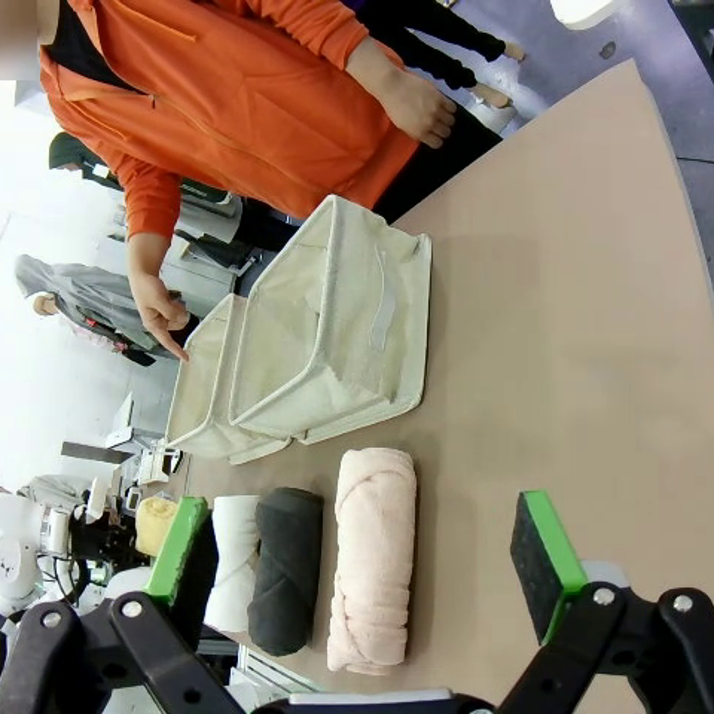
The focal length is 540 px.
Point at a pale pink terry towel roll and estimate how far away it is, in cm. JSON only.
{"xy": [375, 509], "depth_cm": 48.0}
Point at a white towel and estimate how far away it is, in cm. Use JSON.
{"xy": [232, 512], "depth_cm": 78.2}
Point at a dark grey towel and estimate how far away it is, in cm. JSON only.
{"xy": [289, 513], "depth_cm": 63.5}
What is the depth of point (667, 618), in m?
0.083
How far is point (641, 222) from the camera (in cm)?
38.0
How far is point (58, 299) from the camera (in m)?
2.584
